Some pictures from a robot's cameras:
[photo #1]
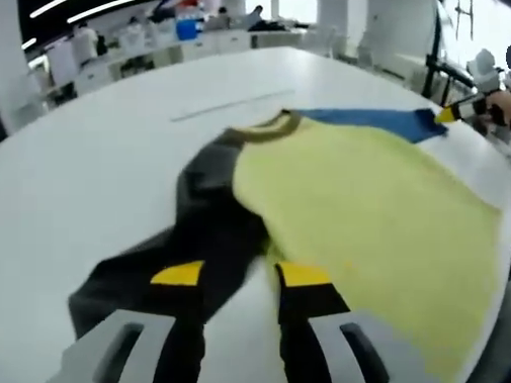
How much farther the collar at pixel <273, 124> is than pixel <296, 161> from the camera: 61 millimetres.
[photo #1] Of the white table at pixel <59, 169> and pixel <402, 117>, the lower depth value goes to the white table at pixel <59, 169>.
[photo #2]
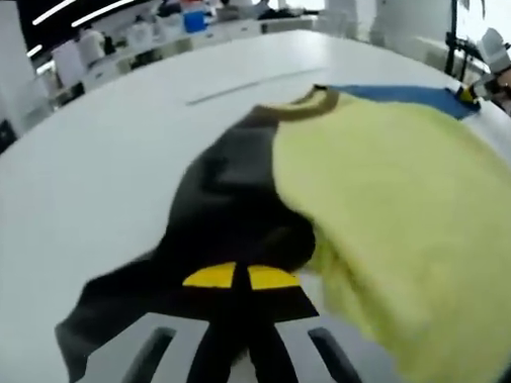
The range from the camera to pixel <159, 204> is 179 millimetres.
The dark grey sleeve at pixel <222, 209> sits 144 millimetres from the camera.
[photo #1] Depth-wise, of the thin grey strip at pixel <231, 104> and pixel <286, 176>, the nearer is pixel <286, 176>.
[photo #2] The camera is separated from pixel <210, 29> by 1678 millimetres.
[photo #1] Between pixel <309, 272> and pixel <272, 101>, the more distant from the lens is pixel <272, 101>.
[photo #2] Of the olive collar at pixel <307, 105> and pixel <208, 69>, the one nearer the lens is the olive collar at pixel <307, 105>.
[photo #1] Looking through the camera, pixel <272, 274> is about 170 millimetres away.
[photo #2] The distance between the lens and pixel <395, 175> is 164 millimetres.
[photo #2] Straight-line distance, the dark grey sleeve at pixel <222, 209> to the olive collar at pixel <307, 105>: 185 millimetres.
